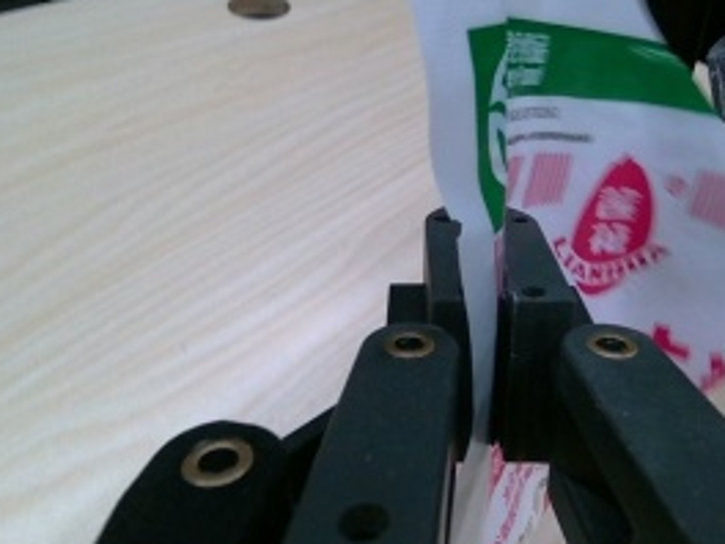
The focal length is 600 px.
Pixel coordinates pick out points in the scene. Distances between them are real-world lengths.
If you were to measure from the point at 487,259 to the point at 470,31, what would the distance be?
3.1 cm

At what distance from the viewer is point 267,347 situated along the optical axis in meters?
0.270

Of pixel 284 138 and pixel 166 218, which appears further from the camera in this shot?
pixel 284 138

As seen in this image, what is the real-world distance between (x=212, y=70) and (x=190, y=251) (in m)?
0.171

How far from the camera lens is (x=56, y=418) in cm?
24.5

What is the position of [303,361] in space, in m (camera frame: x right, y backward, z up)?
(-0.025, -0.266, -0.039)

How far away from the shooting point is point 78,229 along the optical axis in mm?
312

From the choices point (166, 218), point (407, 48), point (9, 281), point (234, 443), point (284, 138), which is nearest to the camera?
point (234, 443)

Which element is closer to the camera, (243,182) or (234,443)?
(234,443)

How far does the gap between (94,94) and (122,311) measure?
0.179m

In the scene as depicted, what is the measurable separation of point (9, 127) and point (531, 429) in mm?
373

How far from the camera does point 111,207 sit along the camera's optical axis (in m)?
0.324

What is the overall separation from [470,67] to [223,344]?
217mm

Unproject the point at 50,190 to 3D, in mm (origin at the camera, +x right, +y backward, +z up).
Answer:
(-161, -330, 43)

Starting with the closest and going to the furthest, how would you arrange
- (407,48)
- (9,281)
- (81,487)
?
(81,487), (9,281), (407,48)

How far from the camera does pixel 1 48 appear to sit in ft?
1.376

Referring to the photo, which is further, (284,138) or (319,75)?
(319,75)

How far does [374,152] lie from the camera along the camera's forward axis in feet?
1.204

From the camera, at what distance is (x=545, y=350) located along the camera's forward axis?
0.080 m

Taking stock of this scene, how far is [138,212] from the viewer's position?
0.322 metres

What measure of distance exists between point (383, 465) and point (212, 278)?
0.817ft

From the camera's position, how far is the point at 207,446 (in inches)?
2.48

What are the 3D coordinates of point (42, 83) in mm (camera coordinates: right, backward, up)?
(-198, -395, 118)
